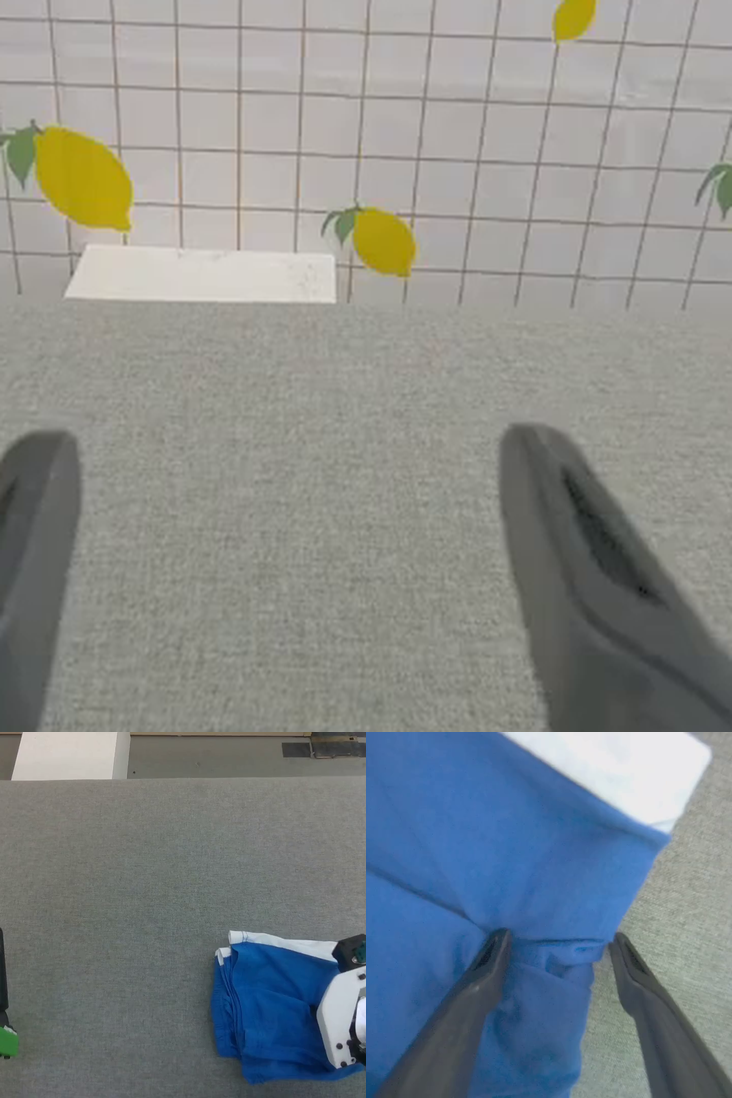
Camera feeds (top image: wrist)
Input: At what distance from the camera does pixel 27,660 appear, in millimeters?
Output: 86
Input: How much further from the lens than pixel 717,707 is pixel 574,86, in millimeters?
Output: 798
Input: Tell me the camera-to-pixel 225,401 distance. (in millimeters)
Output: 345
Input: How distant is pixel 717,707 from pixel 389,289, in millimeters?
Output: 892
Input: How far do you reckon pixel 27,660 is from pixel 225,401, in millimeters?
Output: 260
